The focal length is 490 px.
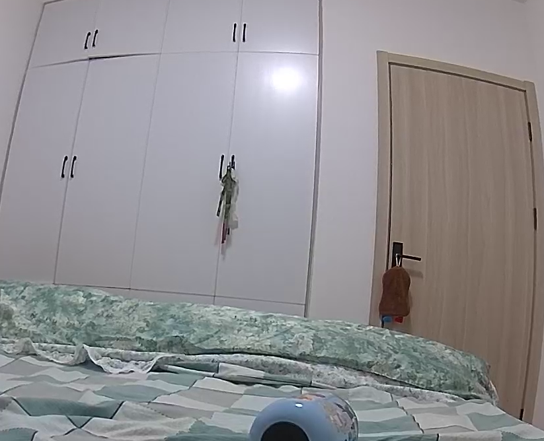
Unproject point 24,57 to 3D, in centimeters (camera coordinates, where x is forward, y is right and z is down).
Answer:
(270.2, -146.0, -111.7)

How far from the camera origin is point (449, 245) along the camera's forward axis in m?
2.30

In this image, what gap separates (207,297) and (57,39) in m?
1.89

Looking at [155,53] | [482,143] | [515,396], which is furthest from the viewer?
[155,53]

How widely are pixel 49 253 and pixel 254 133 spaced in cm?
122.7

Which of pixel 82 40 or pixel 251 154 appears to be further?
pixel 82 40

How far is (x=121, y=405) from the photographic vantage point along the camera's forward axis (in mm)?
559

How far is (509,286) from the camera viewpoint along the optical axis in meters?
2.24

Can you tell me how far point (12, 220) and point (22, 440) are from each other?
2.41 meters

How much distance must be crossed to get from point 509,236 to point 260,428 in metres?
2.26

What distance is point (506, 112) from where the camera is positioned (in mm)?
2452

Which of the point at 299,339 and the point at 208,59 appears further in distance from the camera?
the point at 208,59

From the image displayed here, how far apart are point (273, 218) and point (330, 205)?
27.7 centimetres

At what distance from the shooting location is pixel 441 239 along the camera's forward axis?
2304 millimetres

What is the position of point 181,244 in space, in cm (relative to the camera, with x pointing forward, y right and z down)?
(236.3, -43.6, 11.3)

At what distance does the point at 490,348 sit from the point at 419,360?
4.357 feet

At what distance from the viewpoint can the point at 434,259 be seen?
7.493ft

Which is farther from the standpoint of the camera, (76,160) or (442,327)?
(76,160)

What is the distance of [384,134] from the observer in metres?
2.44

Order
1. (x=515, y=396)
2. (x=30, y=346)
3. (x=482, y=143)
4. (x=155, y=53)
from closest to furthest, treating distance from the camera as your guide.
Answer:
(x=30, y=346)
(x=515, y=396)
(x=482, y=143)
(x=155, y=53)

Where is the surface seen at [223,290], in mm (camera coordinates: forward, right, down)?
(2298, -227, 328)

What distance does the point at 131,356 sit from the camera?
1.02 m

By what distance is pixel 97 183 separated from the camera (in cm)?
247.4
